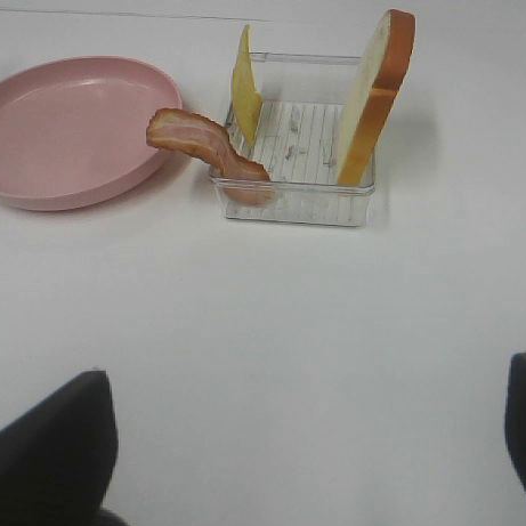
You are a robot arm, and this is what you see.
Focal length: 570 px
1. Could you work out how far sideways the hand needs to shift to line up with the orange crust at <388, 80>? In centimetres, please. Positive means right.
6.9
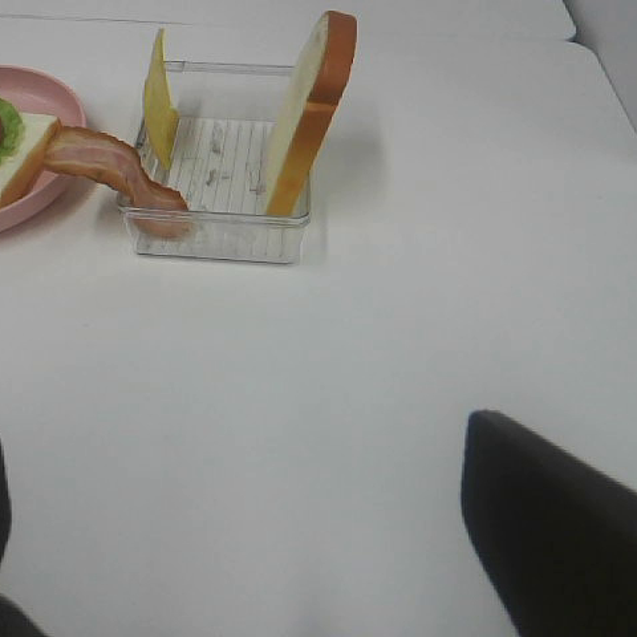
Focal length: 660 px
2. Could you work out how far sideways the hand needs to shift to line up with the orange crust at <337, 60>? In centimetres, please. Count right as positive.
7.5
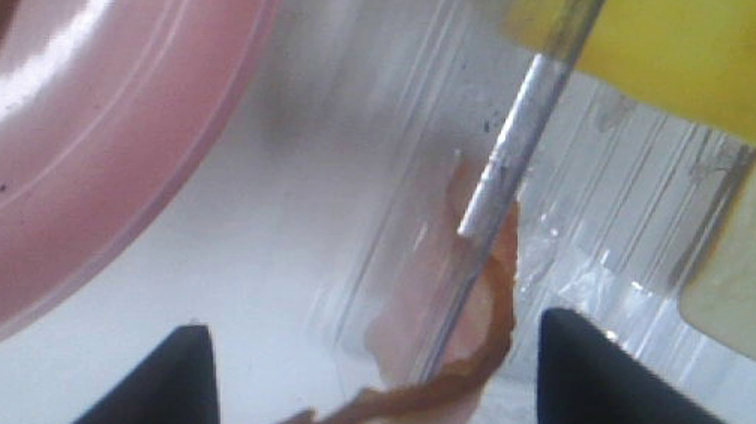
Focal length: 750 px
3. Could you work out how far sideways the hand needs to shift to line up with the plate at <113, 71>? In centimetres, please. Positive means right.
-4.9
